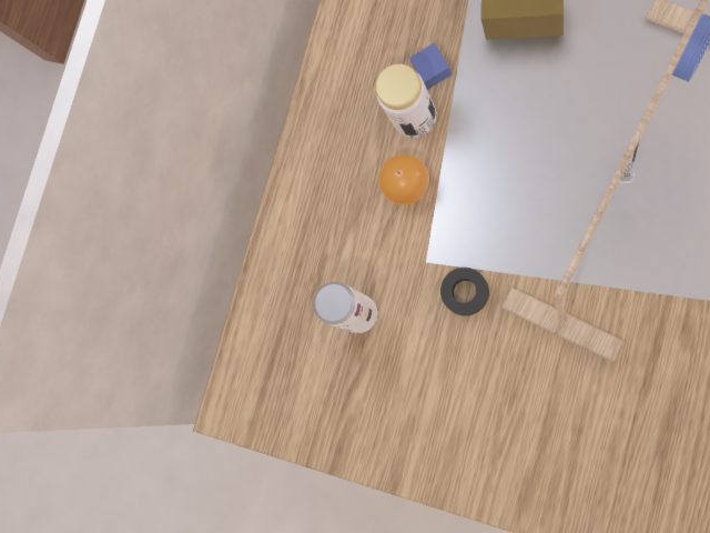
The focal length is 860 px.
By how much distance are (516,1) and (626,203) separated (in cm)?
30.1

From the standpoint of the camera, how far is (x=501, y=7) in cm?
112.9

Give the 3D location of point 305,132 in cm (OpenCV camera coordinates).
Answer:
(-7.1, -19.1, 124.1)

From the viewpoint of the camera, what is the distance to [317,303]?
1.056 meters

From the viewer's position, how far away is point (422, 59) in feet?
3.891

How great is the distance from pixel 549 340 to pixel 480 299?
0.104 meters

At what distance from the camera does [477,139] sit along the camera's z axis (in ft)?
3.863

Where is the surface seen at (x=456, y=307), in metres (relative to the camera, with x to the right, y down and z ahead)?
(0.133, 0.053, 1.129)

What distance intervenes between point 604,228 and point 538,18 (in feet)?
0.944

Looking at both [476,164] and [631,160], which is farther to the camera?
[476,164]

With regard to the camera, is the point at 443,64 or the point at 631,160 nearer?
the point at 631,160

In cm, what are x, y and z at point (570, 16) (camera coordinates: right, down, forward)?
(29.6, -34.3, 117.3)

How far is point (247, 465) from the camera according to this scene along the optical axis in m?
1.854

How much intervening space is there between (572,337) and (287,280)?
0.397 m

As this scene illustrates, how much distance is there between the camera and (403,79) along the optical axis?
1081 millimetres

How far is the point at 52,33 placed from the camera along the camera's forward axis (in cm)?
205.7

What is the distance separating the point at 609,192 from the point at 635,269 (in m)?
0.319

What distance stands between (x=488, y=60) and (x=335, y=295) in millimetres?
408

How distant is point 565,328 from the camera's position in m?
1.098

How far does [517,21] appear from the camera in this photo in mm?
1135
